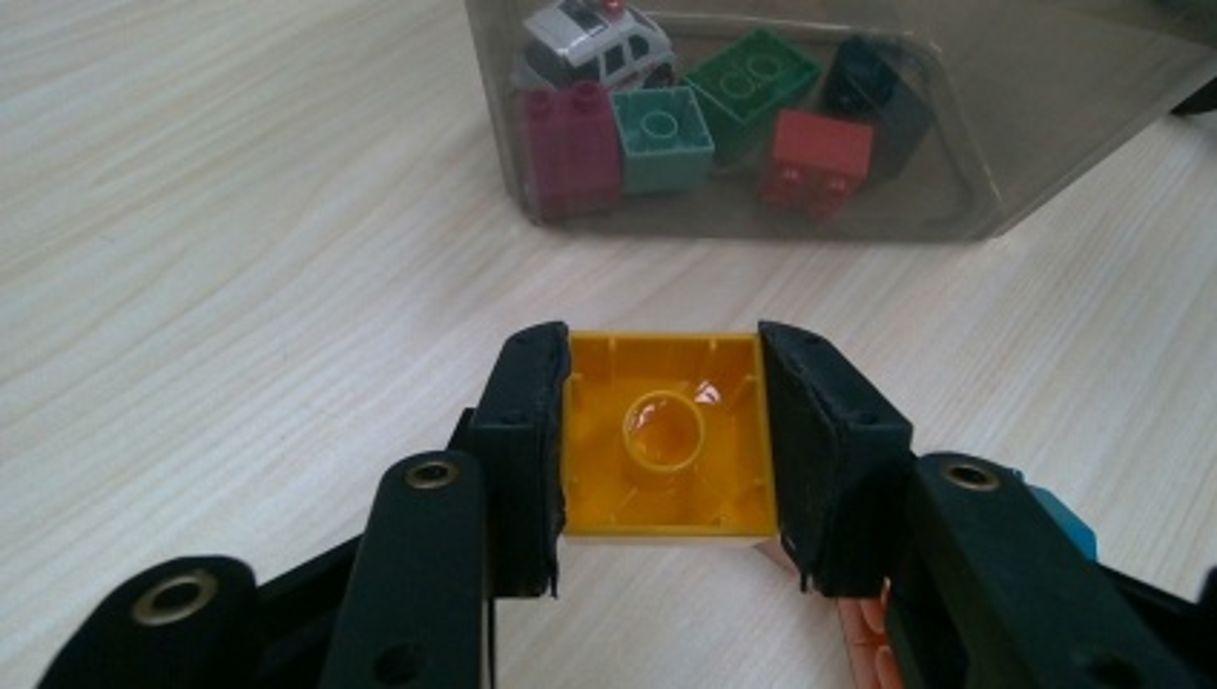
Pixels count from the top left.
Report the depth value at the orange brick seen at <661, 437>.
The orange brick seen at <661, 437> appears at a camera distance of 4.0 in.

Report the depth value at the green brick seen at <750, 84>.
The green brick seen at <750, 84> appears at a camera distance of 6.4 in.

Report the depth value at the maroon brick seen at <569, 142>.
The maroon brick seen at <569, 142> appears at a camera distance of 7.2 in.

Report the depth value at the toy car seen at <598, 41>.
The toy car seen at <598, 41> appears at a camera distance of 6.0 in.

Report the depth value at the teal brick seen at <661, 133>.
The teal brick seen at <661, 133> appears at a camera distance of 7.1 in.

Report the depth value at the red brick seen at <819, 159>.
The red brick seen at <819, 159> appears at a camera distance of 7.4 in.

